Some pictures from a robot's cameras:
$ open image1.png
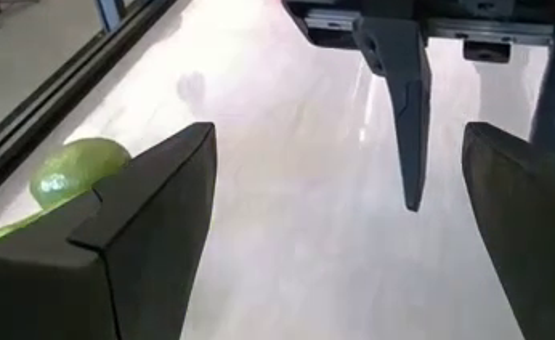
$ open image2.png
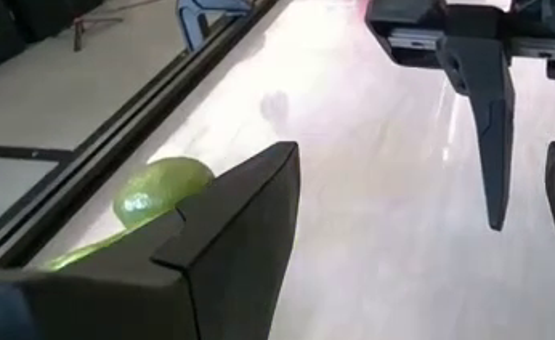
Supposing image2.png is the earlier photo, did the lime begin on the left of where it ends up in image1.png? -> No
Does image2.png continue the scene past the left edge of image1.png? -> Yes
